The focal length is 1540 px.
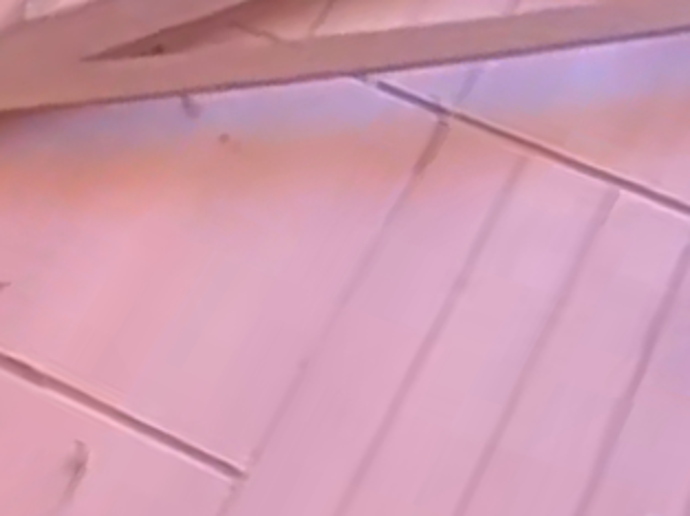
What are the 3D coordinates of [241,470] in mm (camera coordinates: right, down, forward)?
(-52, 107, 793)

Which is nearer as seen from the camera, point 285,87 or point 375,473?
point 375,473

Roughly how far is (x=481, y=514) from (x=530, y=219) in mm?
180

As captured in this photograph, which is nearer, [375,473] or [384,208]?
[375,473]

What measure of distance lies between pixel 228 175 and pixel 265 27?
101 millimetres

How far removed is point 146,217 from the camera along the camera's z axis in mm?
847

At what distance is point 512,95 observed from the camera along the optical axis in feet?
2.985

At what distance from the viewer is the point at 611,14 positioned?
0.915 meters

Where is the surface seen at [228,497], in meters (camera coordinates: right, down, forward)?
(-0.059, 0.119, 0.785)

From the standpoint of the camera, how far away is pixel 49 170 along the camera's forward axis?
0.858 m

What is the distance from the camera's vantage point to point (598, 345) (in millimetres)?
822

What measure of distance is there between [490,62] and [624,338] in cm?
18.9

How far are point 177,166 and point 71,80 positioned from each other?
0.253 ft

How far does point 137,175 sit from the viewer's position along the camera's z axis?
2.819ft

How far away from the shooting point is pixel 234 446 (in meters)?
0.798

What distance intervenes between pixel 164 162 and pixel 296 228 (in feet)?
0.274

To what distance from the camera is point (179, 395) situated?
808 mm

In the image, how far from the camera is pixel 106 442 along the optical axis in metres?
0.799

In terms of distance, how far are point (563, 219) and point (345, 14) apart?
0.176 m

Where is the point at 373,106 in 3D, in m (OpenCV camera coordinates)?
(0.017, -0.089, 0.901)
